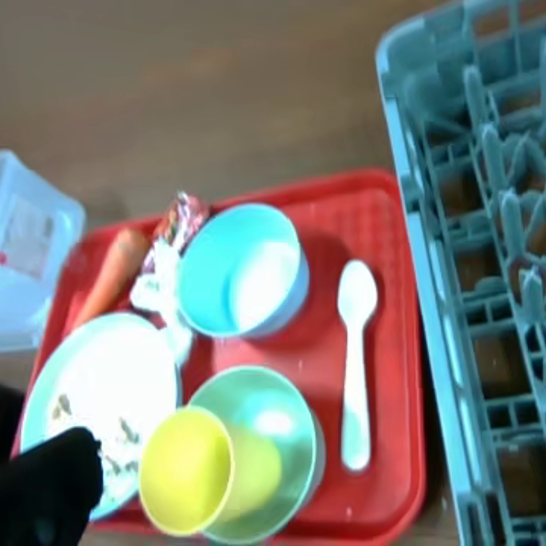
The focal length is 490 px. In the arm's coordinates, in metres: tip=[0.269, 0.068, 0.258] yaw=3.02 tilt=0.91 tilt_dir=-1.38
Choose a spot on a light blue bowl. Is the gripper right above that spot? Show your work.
Light blue bowl: at (243, 270)
Spot straight below the gripper: (460, 476)
Gap right in the image: about -0.199 m
Gap up in the image: about 0.182 m
Image right, in the arm's axes = (cos(yaw), sin(yaw)) = (cos(3.02), sin(3.02)) = (-0.993, 0.121)
Image up, in the arm's axes = (-sin(yaw), cos(yaw)) = (-0.121, -0.993)
Move = gap right * image right + gap up * image up = -0.199 * (-0.993, 0.121) + 0.182 * (-0.121, -0.993) = (0.176, -0.205) m
New position = tip + move = (0.269, 0.068) + (0.176, -0.205) = (0.445, -0.137) m
Distance to move = sqrt(0.176^2 + (-0.205)^2) = 0.270 m
Lined up (within 0.02 m)? 0.270 >= 0.02, so no
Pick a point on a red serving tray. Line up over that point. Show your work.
Red serving tray: at (345, 211)
Spot straight below the gripper: (460, 476)
Gap right in the image: about -0.097 m
Gap up in the image: about 0.224 m
Image right, in the arm's axes = (cos(yaw), sin(yaw)) = (cos(3.02), sin(3.02)) = (-0.993, 0.121)
Image up, in the arm's axes = (-sin(yaw), cos(yaw)) = (-0.121, -0.993)
Move = gap right * image right + gap up * image up = -0.097 * (-0.993, 0.121) + 0.224 * (-0.121, -0.993) = (0.069, -0.234) m
New position = tip + move = (0.269, 0.068) + (0.069, -0.234) = (0.338, -0.166) m
Distance to move = sqrt(0.069^2 + (-0.234)^2) = 0.244 m
Lined up already (within 0.02 m)? 0.244 >= 0.02, so no
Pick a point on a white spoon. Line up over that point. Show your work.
White spoon: at (358, 287)
Spot straight below the gripper: (460, 476)
Gap right in the image: about -0.081 m
Gap up in the image: about 0.144 m
Image right, in the arm's axes = (cos(yaw), sin(yaw)) = (cos(3.02), sin(3.02)) = (-0.993, 0.121)
Image up, in the arm's axes = (-sin(yaw), cos(yaw)) = (-0.121, -0.993)
Move = gap right * image right + gap up * image up = -0.081 * (-0.993, 0.121) + 0.144 * (-0.121, -0.993) = (0.063, -0.153) m
New position = tip + move = (0.269, 0.068) + (0.063, -0.153) = (0.332, -0.085) m
Distance to move = sqrt(0.063^2 + (-0.153)^2) = 0.165 m
Lined up already (within 0.02 m)? 0.165 >= 0.02, so no
